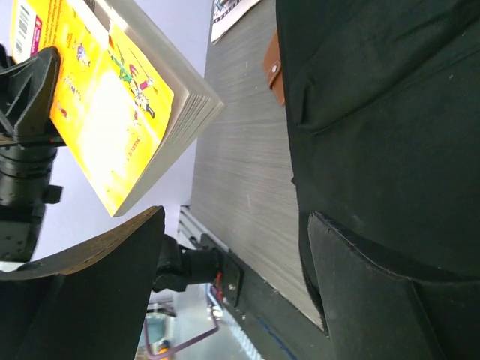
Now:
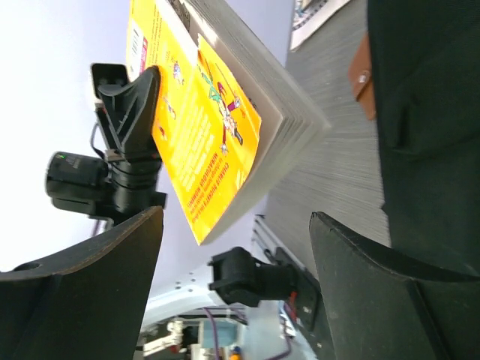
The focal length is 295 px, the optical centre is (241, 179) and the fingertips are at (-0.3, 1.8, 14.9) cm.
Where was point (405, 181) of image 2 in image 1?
[308, 153]
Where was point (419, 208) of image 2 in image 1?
[319, 175]
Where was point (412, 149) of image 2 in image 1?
[313, 124]
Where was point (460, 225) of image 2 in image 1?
[348, 184]
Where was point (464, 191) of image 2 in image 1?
[350, 156]
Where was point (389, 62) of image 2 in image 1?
[294, 50]
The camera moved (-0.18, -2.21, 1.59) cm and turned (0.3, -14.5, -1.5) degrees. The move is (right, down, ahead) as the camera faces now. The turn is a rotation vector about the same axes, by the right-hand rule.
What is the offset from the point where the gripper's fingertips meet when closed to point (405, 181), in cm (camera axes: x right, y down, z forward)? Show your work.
In image 1: (308, 153)
Lens distortion: small
Without the rotation = (308, 153) rotated by (-0.3, 14.5, 1.5) degrees = (394, 155)
Parallax in y = 155 − 181 = -26 px
Pixels from centre = 155 − 179 = -24 px
Depth = (focal length × move down − pixels from centre × move ahead) ÷ parallax = (295 × (-2.21) − (-24) × 1.59) ÷ (-26) = (-651.95 − (-38.16)) ÷ (-26) = -613.79 ÷ (-26) = 23.6 cm
Right of the camera ≈ 13.3 cm
Down from the camera ≈ 0.2 cm
From the fingertips = (right, down, depth) − fingertips = (13.3, 0.2, 23.6) − (-0.3, 1.8, 14.9) = (13.6, -1.6, 8.7) cm
Between the fingers? no
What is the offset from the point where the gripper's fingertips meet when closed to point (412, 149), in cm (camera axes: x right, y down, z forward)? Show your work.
In image 1: (313, 124)
Lens distortion: small
Without the rotation = (313, 124) rotated by (-0.3, 14.5, 1.5) degrees = (401, 123)
Parallax in y = 123 − 149 = -26 px
Pixels from centre = 123 − 179 = -56 px
Depth = (focal length × move down − pixels from centre × move ahead) ÷ parallax = (295 × (-2.21) − (-56) × 1.59) ÷ (-26) = (-651.95 − (-89.04)) ÷ (-26) = -562.91 ÷ (-26) = 21.7 cm
Right of the camera ≈ 12.8 cm
Down from the camera ≈ -2.2 cm
From the fingertips = (right, down, depth) − fingertips = (12.8, -2.2, 21.7) − (-0.3, 1.8, 14.9) = (13.1, -4.0, 6.8) cm
Between the fingers? no
